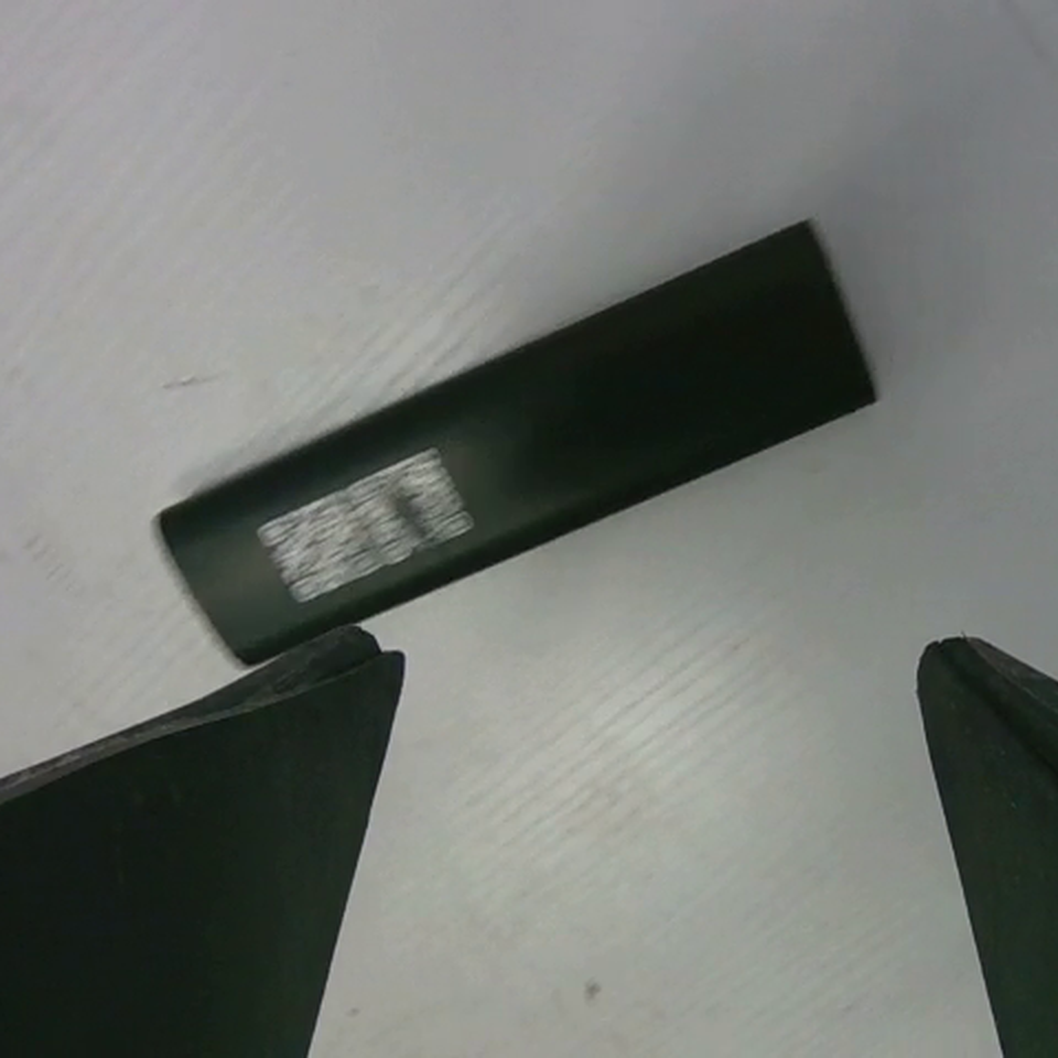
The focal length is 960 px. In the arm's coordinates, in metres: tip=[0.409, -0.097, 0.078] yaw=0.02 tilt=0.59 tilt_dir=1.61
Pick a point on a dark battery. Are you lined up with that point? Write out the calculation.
Dark battery: pixel (708, 369)
Spot straight below the gripper: (660, 524)
Gap right in the image ≈ 0.010 m
Gap up in the image ≈ 0.037 m
Image right, in the arm's axes = (cos(yaw), sin(yaw)) = (cos(0.02), sin(0.02)) = (1.000, 0.020)
Image up, in the arm's axes = (-sin(yaw), cos(yaw)) = (-0.020, 1.000)
Move = gap right × image right + gap up × image up = 0.010 × (1.000, 0.020) + 0.037 × (-0.020, 1.000) = (0.009, 0.037) m
Goal = tip + move = (0.409, -0.097) + (0.009, 0.037) = (0.418, -0.060) m
Distance to move = √(0.009² + 0.037²) = 0.038 m
Lined up (within 0.02 m)? 0.038 ≥ 0.02, so no
